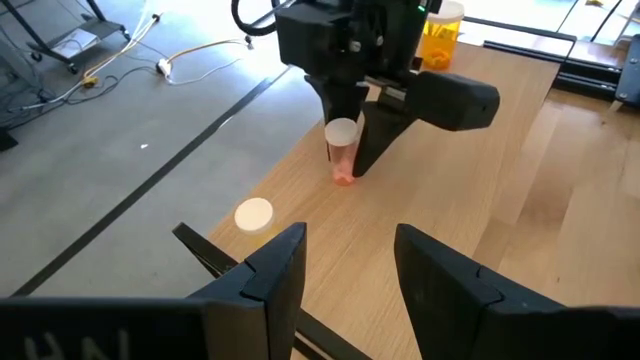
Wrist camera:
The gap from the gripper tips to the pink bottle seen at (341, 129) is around 185 mm.
